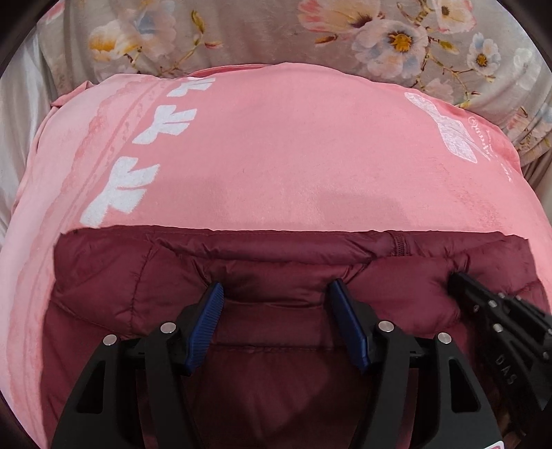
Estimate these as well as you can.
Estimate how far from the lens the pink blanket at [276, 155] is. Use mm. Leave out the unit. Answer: 245
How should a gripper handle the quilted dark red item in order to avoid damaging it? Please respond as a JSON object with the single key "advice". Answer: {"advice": "Pinch a fold of the soft material gently but securely, and lift slowly so that it neither snags nor tears."}
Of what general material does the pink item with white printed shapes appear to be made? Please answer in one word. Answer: Fabric
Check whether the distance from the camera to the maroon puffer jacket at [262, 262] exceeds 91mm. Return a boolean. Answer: True
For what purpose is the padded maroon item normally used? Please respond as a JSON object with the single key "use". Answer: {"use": "worn on the upper body for warmth"}
